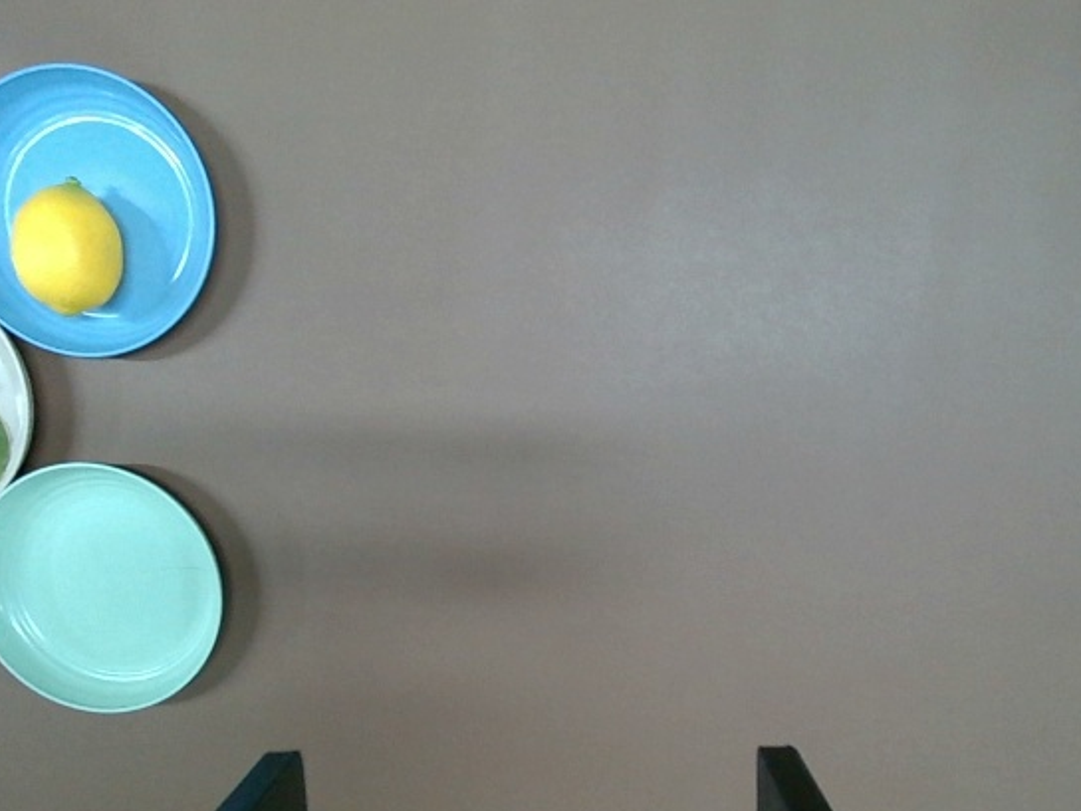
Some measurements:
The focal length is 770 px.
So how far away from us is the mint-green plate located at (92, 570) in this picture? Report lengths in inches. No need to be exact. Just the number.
24

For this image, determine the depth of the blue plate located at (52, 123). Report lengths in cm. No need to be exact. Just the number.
54

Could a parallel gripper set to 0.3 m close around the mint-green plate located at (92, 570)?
Yes

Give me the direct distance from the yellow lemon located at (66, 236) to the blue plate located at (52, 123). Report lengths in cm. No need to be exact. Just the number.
11

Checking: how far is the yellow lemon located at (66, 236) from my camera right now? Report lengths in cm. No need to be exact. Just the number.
51

